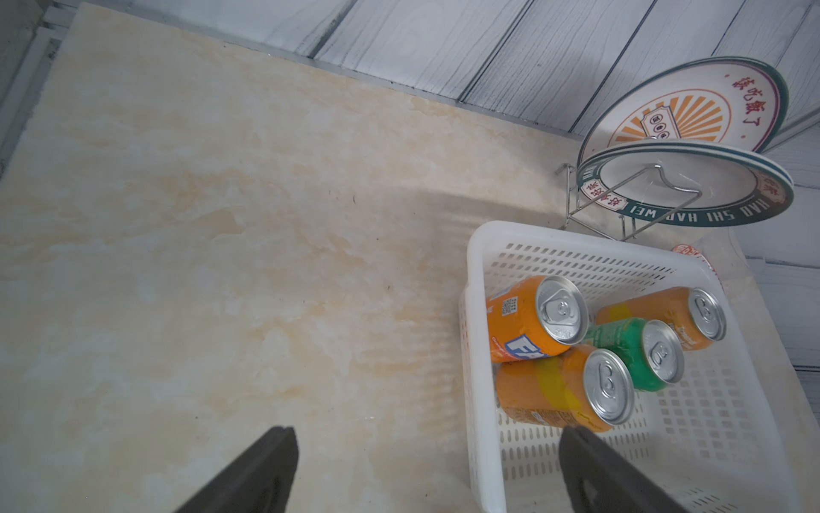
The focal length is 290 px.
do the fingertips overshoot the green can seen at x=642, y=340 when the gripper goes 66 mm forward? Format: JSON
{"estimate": false}

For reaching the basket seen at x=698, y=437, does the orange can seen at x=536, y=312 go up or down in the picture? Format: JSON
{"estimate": "down"}

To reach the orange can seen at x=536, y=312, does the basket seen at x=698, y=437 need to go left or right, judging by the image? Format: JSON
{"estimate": "left"}

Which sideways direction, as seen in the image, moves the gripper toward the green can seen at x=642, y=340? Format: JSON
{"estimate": "right"}

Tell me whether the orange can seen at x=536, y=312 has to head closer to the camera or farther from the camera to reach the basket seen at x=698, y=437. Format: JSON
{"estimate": "farther"}

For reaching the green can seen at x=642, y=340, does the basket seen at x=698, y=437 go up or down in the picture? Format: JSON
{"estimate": "up"}

